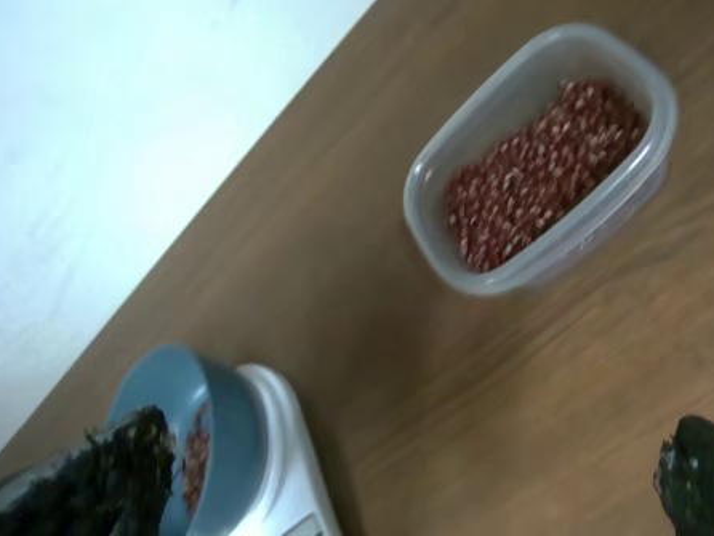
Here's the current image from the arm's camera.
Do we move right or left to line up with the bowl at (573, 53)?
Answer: right
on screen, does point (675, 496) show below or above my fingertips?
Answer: below
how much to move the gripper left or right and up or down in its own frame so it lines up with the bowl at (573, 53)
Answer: 8.8 centimeters to the right, then 4.8 centimeters up
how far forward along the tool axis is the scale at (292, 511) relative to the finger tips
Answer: 20.4 centimeters
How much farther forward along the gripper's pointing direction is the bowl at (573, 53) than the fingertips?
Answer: 26.0 centimeters
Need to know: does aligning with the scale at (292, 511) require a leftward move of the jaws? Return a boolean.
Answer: true
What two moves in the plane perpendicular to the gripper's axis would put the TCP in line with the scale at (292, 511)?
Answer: 10.3 centimeters to the left, then 27.8 centimeters down
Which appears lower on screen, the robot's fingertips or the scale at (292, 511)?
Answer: the scale at (292, 511)
